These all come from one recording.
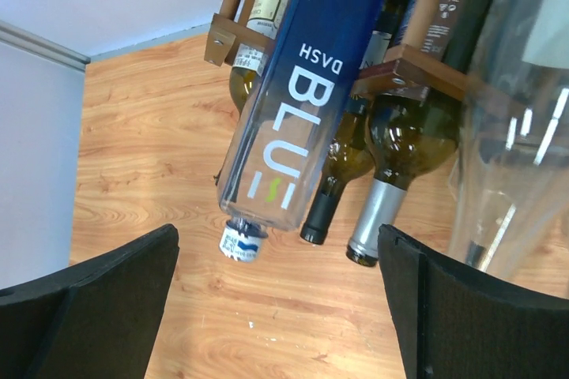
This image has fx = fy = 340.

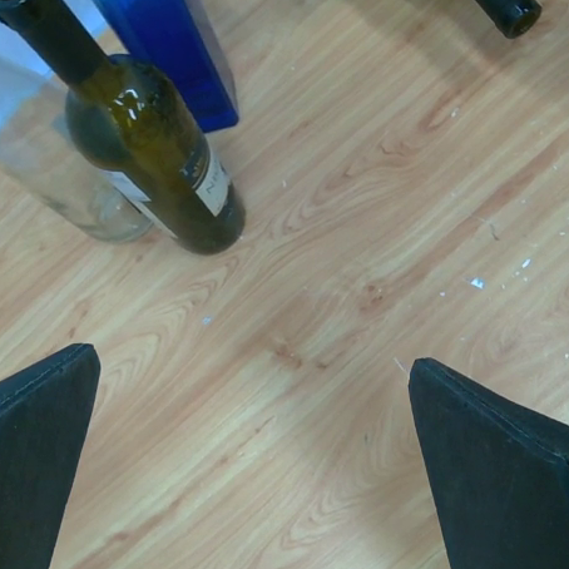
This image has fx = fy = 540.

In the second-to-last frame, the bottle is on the right.
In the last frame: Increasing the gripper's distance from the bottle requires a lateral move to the right.
